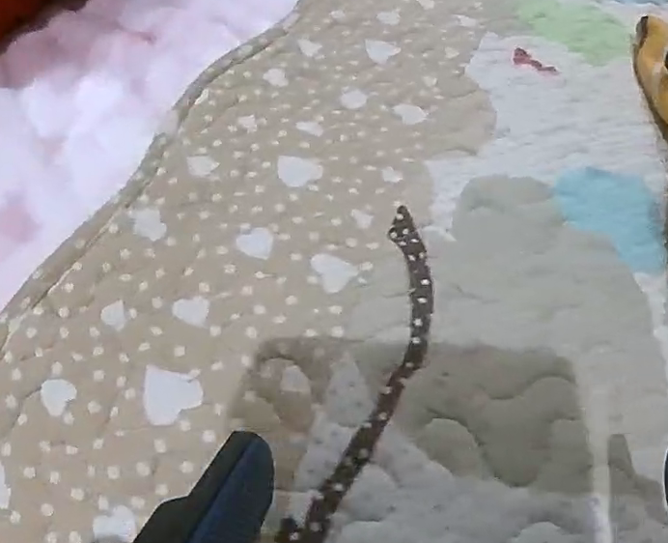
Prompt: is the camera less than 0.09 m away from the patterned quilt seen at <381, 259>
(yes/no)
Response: no

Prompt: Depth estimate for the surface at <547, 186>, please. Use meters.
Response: 0.22 m

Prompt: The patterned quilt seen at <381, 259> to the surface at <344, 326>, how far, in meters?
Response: 0.03 m

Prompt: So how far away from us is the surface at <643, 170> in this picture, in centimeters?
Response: 24 cm

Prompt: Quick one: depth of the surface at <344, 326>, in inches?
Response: 7 in

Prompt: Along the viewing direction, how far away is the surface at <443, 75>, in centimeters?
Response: 26 cm

